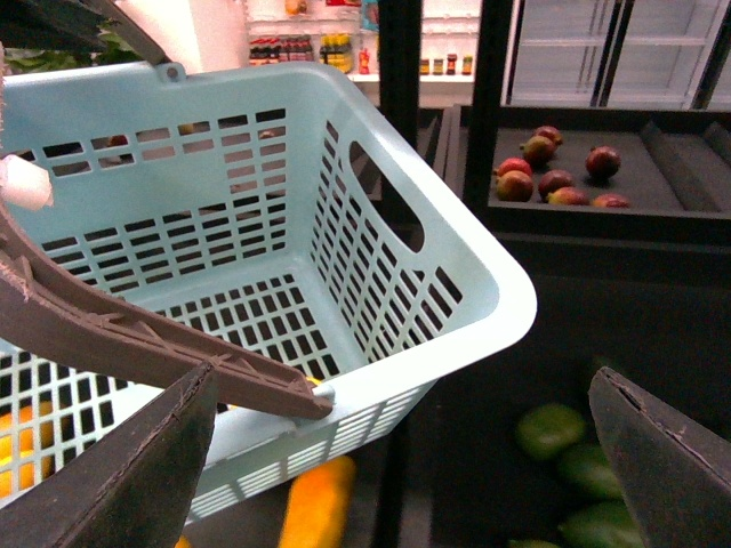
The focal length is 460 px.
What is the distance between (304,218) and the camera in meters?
0.443

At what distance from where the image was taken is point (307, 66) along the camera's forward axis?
0.363 meters

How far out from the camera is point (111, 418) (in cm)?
35.6

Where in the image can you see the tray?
[674,184]

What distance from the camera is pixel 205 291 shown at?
440 mm

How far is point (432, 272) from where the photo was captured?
278 mm

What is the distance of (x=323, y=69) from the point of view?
0.363 meters

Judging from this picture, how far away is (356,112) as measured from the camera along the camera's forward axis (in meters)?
0.327

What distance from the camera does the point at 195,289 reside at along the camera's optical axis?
441 mm

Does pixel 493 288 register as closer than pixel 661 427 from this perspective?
No

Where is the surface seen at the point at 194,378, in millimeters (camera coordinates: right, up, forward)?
(-35, -20, 92)

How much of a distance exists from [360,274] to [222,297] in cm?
15.0

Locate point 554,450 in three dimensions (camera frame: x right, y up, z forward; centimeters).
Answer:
(18.6, -16.8, 44.5)

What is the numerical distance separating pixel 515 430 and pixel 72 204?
441 millimetres

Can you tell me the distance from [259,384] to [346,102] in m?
0.257

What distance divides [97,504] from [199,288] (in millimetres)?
401

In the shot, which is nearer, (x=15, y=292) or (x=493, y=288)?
(x=15, y=292)
